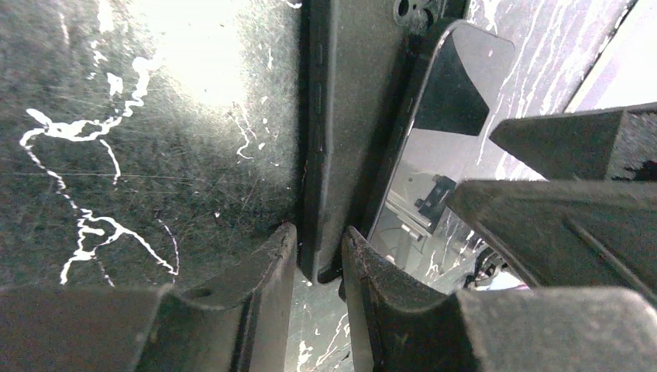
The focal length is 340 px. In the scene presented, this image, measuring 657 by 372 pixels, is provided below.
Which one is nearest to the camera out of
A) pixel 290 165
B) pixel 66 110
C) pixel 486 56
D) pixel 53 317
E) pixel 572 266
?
pixel 53 317

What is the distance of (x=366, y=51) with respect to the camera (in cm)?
12.0

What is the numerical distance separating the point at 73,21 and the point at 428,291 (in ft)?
0.318

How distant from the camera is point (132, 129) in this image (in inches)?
3.50

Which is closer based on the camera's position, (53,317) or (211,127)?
(53,317)

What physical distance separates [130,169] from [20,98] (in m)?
0.029

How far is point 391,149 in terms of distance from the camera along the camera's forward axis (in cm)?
15.3

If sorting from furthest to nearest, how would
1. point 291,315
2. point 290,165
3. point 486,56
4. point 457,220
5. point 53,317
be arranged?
point 457,220
point 291,315
point 486,56
point 290,165
point 53,317

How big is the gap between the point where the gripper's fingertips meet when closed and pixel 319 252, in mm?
15

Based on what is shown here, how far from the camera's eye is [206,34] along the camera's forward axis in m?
0.090

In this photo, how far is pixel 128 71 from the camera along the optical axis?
8.2 centimetres

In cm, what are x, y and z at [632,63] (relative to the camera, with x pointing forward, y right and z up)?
(41.0, 38.4, 15.6)

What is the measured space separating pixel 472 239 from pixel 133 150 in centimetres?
32.7

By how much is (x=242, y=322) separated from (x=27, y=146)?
67mm

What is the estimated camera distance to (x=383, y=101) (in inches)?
5.46

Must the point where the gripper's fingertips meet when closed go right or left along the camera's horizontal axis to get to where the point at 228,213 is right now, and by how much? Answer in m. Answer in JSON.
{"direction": "left", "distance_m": 0.032}

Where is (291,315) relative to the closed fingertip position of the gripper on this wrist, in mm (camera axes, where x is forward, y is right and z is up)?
(38, -15, -53)

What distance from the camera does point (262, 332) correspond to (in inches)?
2.72

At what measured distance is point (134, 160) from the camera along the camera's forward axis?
9.3 cm

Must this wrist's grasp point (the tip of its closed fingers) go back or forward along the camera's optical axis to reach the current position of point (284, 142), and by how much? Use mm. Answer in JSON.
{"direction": "back", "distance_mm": 25}

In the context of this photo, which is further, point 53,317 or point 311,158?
point 311,158

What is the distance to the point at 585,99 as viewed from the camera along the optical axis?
0.343 meters

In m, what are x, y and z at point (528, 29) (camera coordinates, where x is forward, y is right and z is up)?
(0.203, 0.126, 0.098)

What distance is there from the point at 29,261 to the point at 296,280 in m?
0.110

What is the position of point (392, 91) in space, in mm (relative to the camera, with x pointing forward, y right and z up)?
(139, 29, 41)

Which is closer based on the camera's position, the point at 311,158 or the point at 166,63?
the point at 166,63

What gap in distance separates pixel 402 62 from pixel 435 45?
0.014m
